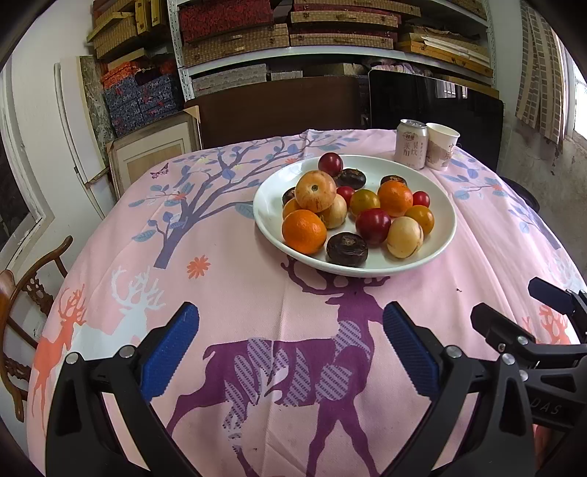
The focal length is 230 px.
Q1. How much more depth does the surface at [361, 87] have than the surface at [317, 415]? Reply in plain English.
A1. Approximately 770 mm.

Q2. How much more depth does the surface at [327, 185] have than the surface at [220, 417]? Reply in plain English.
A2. Approximately 93 mm.

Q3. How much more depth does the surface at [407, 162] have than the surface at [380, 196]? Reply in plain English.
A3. Approximately 115 mm.

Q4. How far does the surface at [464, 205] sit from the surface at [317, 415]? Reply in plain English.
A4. It's about 344 mm.

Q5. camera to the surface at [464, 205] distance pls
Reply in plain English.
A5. It's roughly 273 mm from the lens.

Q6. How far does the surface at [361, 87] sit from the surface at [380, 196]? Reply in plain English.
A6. My estimate is 995 mm.

